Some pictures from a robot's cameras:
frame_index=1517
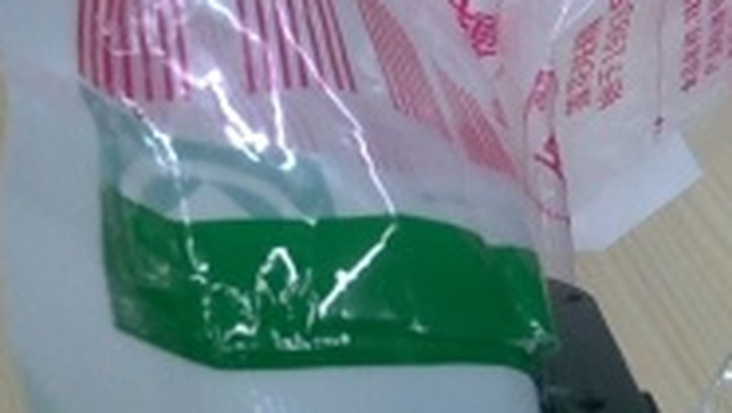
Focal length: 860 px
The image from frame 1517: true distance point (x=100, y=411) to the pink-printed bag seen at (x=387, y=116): 38 mm
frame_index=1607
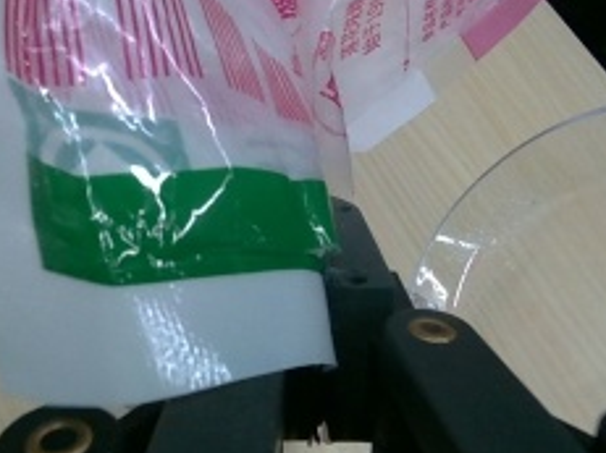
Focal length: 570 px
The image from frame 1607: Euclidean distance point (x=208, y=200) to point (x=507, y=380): 41 mm
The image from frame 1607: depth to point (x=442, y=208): 333 mm
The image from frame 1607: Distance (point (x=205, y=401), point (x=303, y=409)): 21 mm
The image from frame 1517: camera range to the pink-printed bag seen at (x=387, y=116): 85 mm
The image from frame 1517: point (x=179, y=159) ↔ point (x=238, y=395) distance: 22 mm
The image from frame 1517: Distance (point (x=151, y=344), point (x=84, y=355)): 6 mm
